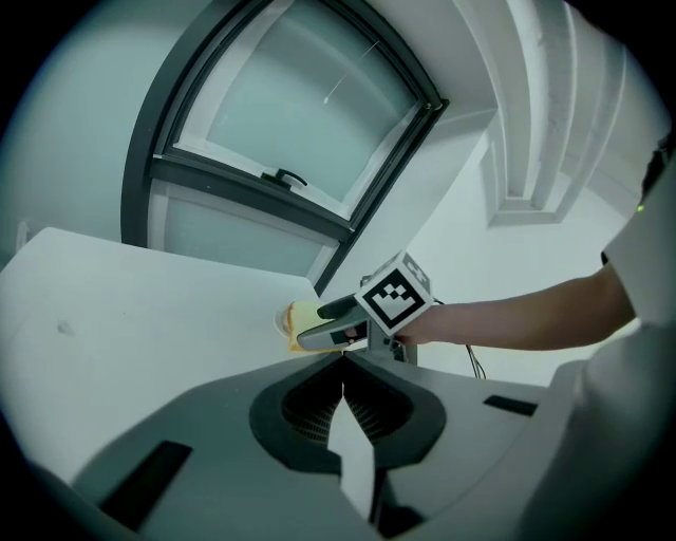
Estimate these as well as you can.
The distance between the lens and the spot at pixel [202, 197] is 17.2 in.
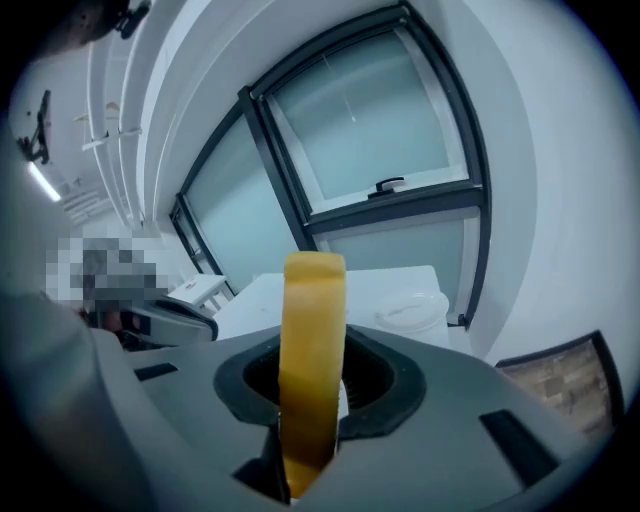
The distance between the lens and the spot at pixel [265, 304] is 21.1 in.
